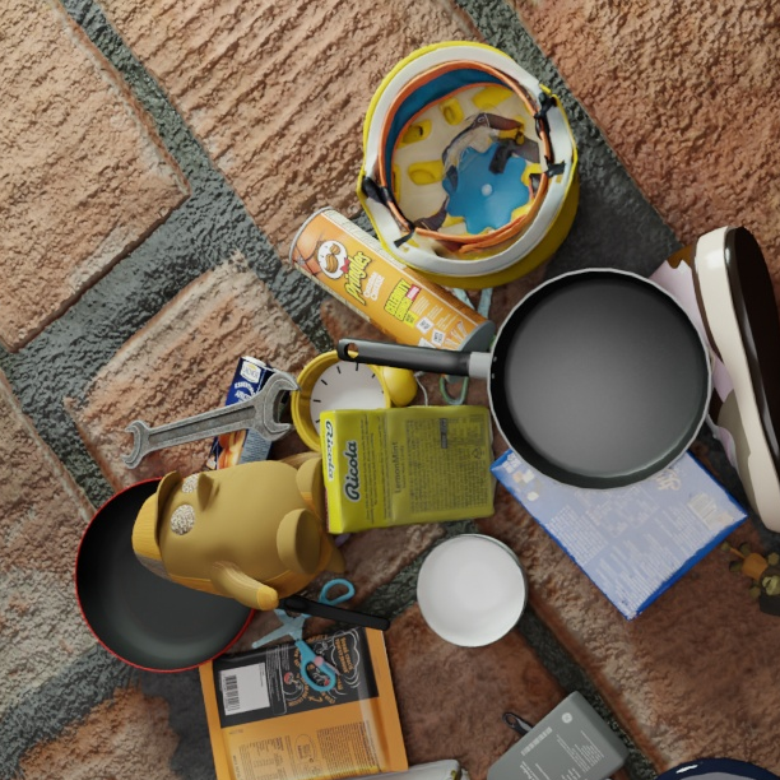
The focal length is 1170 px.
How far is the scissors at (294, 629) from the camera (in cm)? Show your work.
Edge pixels: (354, 586), (299, 672)
Physical size parallel to the image plane ≈ 10.9 cm
Size in the image = √((354 - 299)² + (672 - 586)²) = 102 px
Depth = focal length × physical size / size in the image = 1170 × 10.9 / 102 = 125.0 cm
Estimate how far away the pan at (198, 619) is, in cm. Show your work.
Edge pixels: (138, 482), (379, 629)
Physical size parallel to the image plane ≈ 30.5 cm
Size in the image = √((379 - 138)² + (629 - 482)²) = 282 px
Depth = focal length × physical size / size in the image = 1170 × 30.5 / 282 = 126.5 cm
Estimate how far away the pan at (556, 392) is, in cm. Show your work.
Edge pixels: (341, 360), (637, 275)
Physical size parallel to the image plane ≈ 29.1 cm
Size in the image = √((637 - 341)² + (360 - 275)²) = 308 px
Depth = focal length × physical size / size in the image = 1170 × 29.1 / 308 = 110.5 cm
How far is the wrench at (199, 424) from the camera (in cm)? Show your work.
Edge pixels: (133, 445), (298, 389)
Physical size parallel to the image plane ≈ 18.7 cm
Size in the image = √((298 - 133)² + (445 - 389)²) = 174 px
Depth = focal length × physical size / size in the image = 1170 × 18.7 / 174 = 125.7 cm
